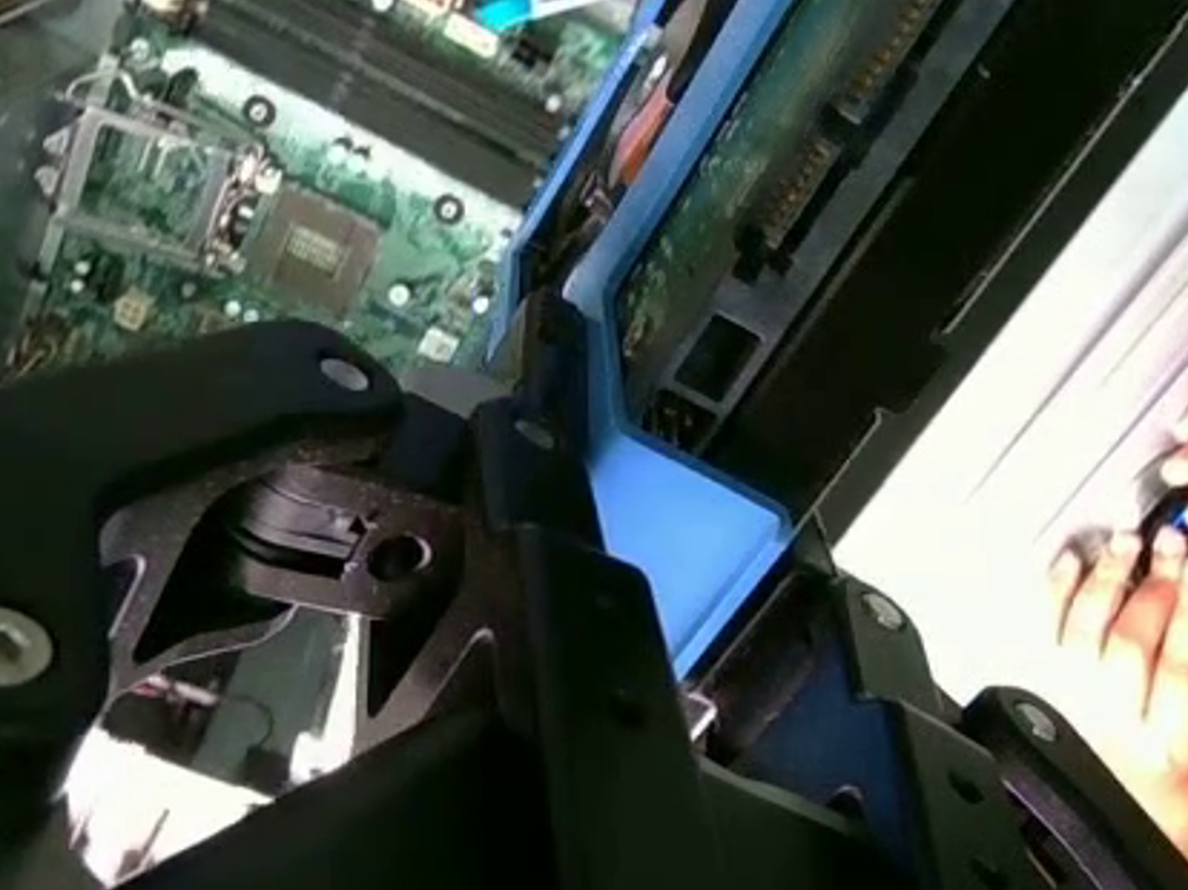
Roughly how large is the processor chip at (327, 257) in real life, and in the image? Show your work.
Physical size ~ 4.0 cm
Edges: (266, 227), (366, 277)
Size in the image = sqrt((366 - 266)**2 + (277 - 227)**2) = 112 px
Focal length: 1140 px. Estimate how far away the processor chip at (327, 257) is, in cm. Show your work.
Depth = focal length * physical size / size in the image = 1140 * 4.0 / 112 = 40.7 cm
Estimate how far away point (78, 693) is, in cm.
6.7
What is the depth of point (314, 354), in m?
0.109
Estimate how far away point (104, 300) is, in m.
0.431
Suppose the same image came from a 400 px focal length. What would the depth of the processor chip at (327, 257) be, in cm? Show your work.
Depth = focal length * physical size / size in the image = 400 * 4.0 / 112 = 14.3 cm
